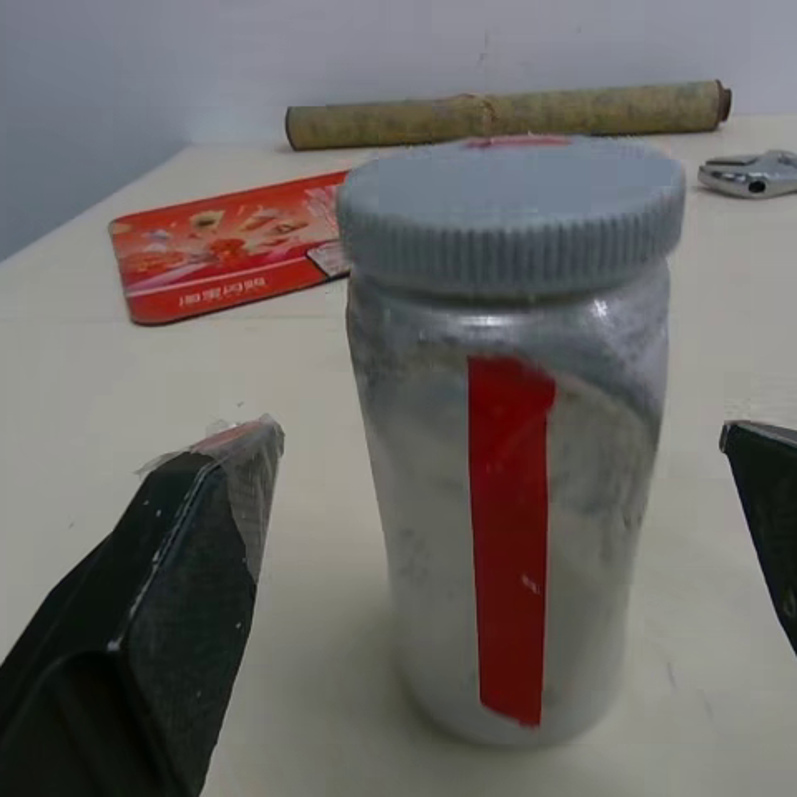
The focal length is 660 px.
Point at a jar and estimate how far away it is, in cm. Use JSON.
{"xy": [507, 303], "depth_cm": 7.7}
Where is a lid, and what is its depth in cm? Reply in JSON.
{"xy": [522, 215], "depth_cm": 7.4}
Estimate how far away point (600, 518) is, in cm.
10.0
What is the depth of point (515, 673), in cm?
11.6
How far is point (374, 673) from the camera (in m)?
0.148
